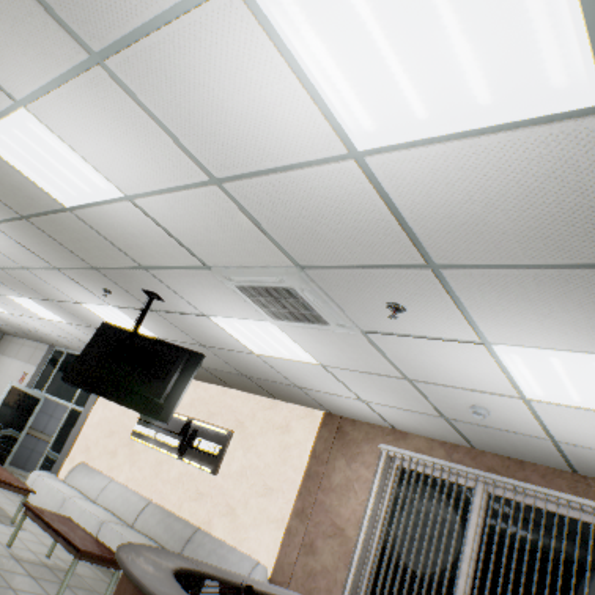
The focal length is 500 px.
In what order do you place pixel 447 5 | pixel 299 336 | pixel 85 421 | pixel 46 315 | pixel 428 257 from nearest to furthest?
pixel 447 5
pixel 428 257
pixel 299 336
pixel 46 315
pixel 85 421

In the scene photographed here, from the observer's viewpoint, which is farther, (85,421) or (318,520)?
(85,421)

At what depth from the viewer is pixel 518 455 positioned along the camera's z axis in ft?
20.2

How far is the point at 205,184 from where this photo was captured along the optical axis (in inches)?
125

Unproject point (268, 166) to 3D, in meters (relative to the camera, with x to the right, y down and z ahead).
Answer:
(-0.18, -0.74, 2.76)

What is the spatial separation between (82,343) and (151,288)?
658 centimetres

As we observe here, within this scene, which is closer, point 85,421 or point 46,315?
point 46,315

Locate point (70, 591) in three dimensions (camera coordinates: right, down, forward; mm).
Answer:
(-2729, 3458, 5906)

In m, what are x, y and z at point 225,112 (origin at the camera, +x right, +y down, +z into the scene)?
(-0.37, -0.95, 2.47)

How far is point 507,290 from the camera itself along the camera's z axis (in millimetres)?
3142

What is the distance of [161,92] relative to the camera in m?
2.47

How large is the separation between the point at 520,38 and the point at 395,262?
5.46 feet

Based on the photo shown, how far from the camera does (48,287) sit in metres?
7.34

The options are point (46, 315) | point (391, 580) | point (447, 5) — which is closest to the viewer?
point (447, 5)

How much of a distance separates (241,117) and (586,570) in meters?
5.69

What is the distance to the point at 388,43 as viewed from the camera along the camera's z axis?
73.3 inches

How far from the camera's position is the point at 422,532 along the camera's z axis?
21.6 ft

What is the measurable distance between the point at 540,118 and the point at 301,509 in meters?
6.40

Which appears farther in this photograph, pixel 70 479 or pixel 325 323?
pixel 70 479

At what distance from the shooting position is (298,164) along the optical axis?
2.69 metres

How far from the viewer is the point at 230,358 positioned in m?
7.05

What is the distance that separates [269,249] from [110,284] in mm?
3094

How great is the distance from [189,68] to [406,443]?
5.90 metres
